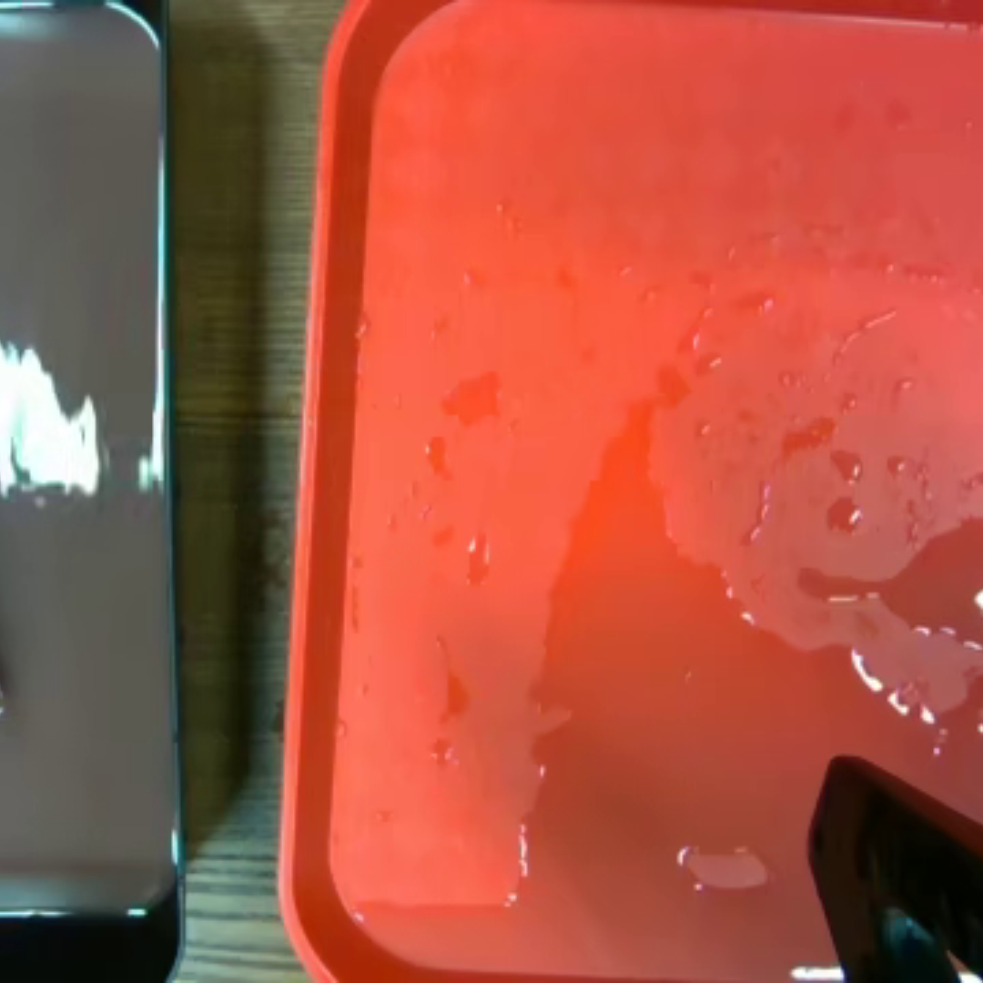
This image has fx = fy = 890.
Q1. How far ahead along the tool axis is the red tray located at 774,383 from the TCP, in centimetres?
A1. 16.1

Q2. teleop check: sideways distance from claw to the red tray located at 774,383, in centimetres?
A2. 11.0 right

